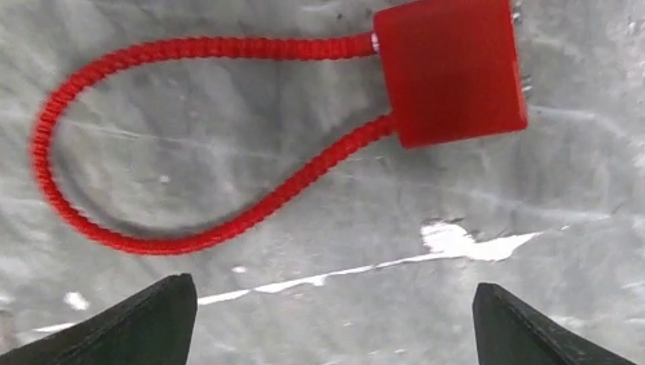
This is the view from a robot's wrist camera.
Query: Which is at less depth: point column 419, row 316 or point column 357, row 18?
1) point column 357, row 18 2) point column 419, row 316
Result: 1) point column 357, row 18
Query: Can you tell if point column 186, row 316 is more than 30 centimetres away from the camera?
1) No 2) Yes
Result: 1) No
Query: closer to camera: point column 632, row 100 or point column 94, row 162?
1) point column 94, row 162 2) point column 632, row 100
Result: 2) point column 632, row 100
Query: What's the z-distance of point column 303, row 177 from the camera?
1) 9 centimetres 2) 16 centimetres
Result: 2) 16 centimetres
Query: If I'm looking through this camera, how far away is point column 87, row 47?
1) 16 centimetres 2) 76 centimetres 3) 8 centimetres 4) 35 centimetres
Result: 1) 16 centimetres
